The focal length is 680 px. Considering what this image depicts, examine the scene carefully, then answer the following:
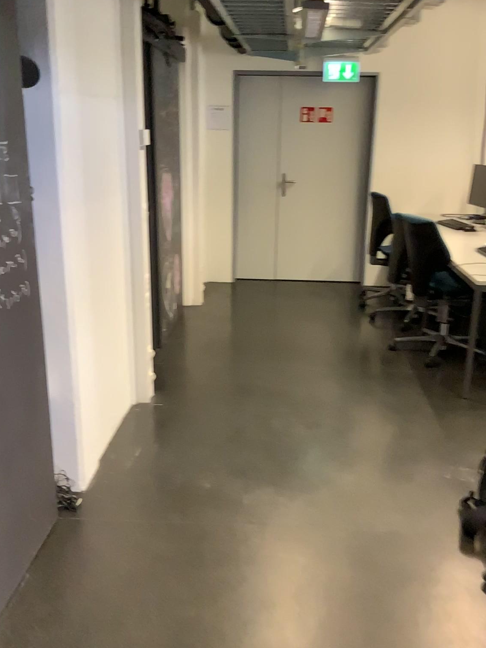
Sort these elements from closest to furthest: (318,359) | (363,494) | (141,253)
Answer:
1. (363,494)
2. (141,253)
3. (318,359)

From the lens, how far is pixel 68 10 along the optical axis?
2.61 metres

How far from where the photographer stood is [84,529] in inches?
107

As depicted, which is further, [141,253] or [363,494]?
[141,253]

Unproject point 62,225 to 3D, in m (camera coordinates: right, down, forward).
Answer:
(-0.69, -0.38, 2.64)

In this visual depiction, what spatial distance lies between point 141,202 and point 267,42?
1.69 meters

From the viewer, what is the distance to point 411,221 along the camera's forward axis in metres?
4.68

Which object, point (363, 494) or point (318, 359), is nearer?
point (363, 494)

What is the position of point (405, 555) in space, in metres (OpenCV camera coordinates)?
(0.62, 0.88, 2.58)

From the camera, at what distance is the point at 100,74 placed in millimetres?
3098

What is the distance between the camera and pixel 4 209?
2.15 metres

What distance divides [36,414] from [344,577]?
4.14ft

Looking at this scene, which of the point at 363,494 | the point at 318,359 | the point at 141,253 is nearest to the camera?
the point at 363,494

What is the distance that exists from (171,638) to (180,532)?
59cm

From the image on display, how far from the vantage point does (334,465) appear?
3255 mm

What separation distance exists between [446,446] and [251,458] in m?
1.01

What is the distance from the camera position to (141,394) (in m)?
3.94

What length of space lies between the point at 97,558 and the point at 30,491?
36cm

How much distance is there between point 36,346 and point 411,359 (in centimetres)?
291

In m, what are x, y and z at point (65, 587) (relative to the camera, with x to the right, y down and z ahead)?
(-0.62, 0.92, 2.38)

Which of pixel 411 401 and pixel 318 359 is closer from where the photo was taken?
pixel 411 401

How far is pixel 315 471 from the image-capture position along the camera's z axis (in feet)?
10.5

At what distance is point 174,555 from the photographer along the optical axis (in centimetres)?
257
